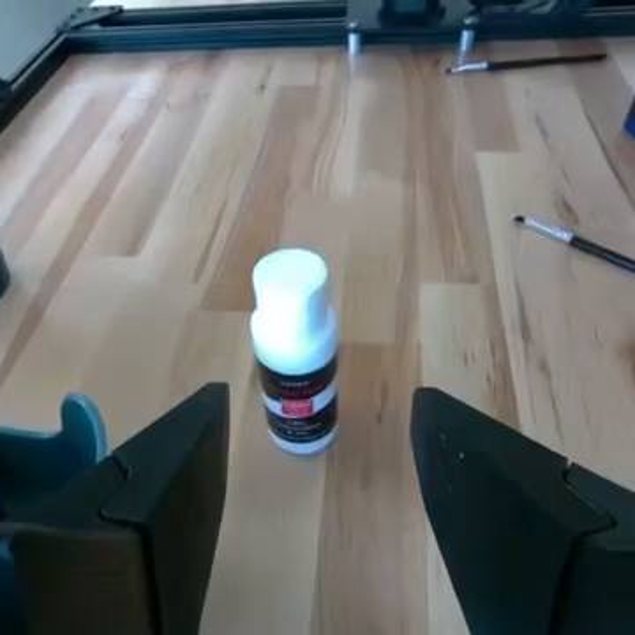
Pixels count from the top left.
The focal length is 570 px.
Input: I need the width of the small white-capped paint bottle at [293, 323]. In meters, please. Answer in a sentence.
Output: A gripper closing on the small white-capped paint bottle at [293, 323] needs an opening of about 0.031 m.
